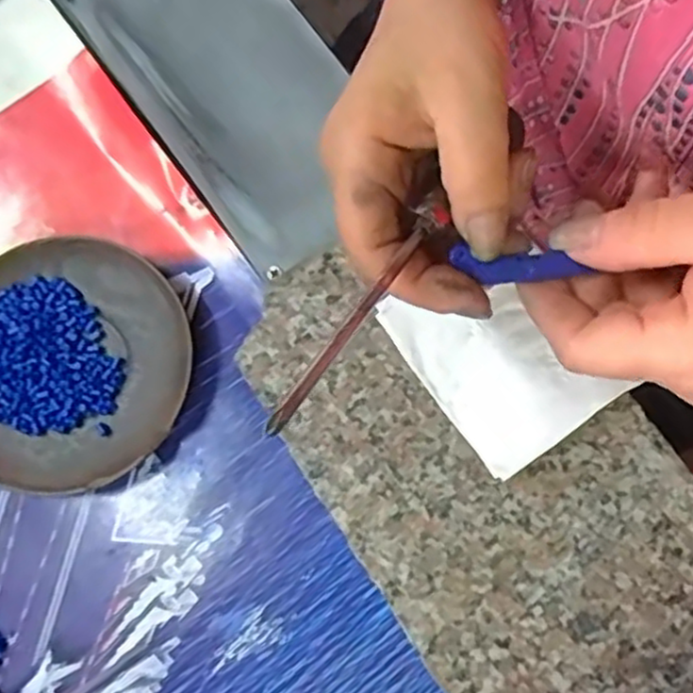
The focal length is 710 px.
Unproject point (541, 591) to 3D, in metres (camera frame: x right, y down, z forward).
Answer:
(0.079, 0.099, 0.280)

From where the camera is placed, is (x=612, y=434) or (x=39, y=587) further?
(x=39, y=587)

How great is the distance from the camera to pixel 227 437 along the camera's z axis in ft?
1.10

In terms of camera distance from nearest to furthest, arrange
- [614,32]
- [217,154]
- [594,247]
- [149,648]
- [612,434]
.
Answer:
[594,247], [614,32], [612,434], [149,648], [217,154]

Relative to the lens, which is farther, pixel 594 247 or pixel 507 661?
pixel 507 661

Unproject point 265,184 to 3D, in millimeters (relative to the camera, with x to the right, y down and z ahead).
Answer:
(-38, -79, 354)

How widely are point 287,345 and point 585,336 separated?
14.0 cm

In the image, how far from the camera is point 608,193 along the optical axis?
321mm

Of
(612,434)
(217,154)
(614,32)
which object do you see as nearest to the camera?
(614,32)

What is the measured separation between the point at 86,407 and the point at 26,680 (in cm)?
11.9

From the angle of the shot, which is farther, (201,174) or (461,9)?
(201,174)

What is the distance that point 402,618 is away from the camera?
0.935 feet

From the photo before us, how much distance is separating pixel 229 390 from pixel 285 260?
2.60 inches

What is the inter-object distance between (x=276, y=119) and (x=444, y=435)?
7.16 inches

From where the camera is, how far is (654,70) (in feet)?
0.83

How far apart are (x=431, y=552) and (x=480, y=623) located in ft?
0.11

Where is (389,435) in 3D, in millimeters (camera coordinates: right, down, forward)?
(19, 38, 302)

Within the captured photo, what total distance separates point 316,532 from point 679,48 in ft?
0.80

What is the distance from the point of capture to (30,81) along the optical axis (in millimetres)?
389

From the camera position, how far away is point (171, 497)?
0.33 metres

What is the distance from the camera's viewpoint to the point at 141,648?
322 mm

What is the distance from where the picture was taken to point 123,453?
1.078 feet

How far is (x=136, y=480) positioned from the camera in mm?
338
